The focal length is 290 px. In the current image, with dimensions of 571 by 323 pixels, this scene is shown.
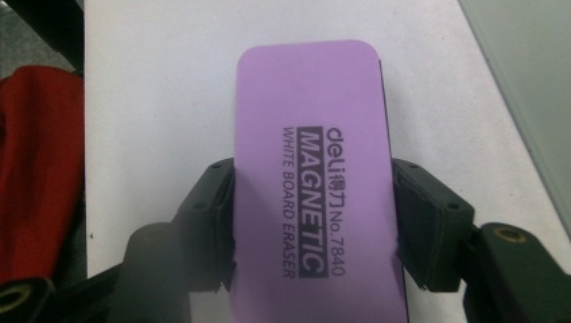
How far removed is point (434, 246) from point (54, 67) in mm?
320

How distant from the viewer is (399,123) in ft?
0.403

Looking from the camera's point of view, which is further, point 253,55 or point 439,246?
point 253,55

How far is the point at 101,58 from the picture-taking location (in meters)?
0.145

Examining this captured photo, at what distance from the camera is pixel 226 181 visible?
84 mm

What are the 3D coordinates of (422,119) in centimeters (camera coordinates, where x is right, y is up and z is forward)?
(5.8, 1.8, 12.2)

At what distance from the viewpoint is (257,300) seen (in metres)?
0.079

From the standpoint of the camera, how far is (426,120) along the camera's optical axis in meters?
0.122

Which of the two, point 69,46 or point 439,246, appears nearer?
point 439,246

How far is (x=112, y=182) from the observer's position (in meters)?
0.127

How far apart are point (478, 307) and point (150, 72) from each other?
15.2 centimetres

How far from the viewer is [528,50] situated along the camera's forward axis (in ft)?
0.364

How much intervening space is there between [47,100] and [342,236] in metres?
0.260

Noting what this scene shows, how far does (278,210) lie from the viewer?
0.083 meters

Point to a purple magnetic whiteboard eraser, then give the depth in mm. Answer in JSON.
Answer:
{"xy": [313, 175], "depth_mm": 85}

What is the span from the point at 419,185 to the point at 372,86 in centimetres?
3.2

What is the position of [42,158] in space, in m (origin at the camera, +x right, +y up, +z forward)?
(-0.167, 0.002, 0.200)

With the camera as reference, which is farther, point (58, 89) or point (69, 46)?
point (69, 46)
